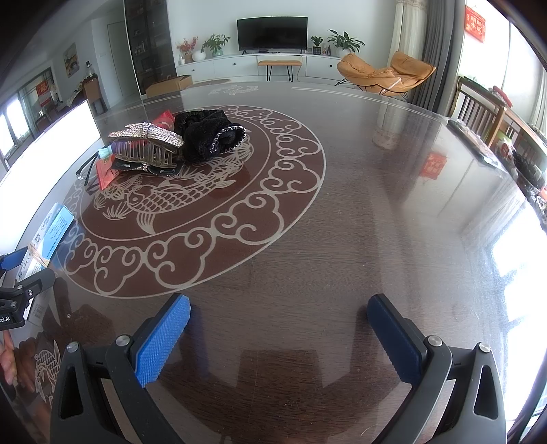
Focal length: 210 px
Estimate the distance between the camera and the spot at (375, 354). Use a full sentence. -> Looking through the camera, the spot at (375, 354) is about 9.4 cm away.
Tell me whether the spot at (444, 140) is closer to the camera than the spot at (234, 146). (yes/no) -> No.
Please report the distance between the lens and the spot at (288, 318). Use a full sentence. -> In this image, the depth of the spot at (288, 318) is roughly 10.9 cm.
